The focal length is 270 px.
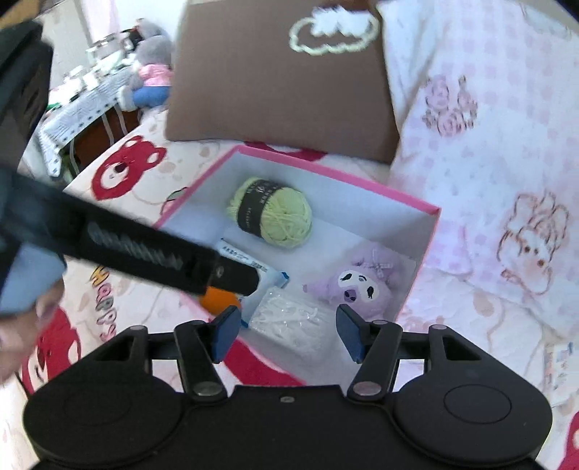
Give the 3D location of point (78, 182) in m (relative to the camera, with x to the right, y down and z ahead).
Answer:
(-0.595, -0.198, 0.586)

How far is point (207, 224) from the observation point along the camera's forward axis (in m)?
0.367

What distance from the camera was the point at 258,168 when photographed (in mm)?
360

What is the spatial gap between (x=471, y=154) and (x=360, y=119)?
0.559ft

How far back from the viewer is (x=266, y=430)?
0.045m

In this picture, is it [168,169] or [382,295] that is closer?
[382,295]

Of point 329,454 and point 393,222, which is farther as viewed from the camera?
point 393,222

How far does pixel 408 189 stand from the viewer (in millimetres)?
290

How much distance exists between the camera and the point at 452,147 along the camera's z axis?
24.6cm

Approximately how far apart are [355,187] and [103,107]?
1182 millimetres

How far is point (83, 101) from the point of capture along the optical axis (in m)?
0.765

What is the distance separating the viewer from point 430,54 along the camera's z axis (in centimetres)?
21.0

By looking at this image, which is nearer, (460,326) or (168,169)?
(460,326)

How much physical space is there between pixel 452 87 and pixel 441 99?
0.072 ft

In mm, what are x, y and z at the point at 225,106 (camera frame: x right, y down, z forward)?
(-120, -285, 468)

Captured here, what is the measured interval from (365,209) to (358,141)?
0.140 metres

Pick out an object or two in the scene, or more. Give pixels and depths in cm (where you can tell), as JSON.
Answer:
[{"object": "box", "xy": [416, 206], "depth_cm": 24.8}, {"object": "clear plastic case", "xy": [290, 322]}, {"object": "green yarn ball", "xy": [275, 217], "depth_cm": 32.7}, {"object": "purple plush toy", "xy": [362, 286], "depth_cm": 27.7}]

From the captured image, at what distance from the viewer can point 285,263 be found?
1.152ft
